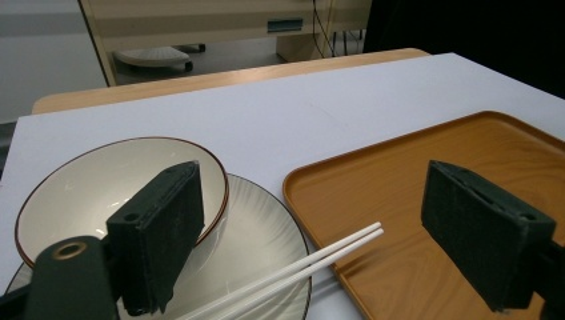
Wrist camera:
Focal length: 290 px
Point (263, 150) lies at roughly 33.0 cm from the camera.
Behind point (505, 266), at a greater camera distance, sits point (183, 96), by 33.9 cm.
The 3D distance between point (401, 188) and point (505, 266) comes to 24.0 cm.
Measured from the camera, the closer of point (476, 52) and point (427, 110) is point (427, 110).
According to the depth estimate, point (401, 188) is 29.4 cm from the camera.
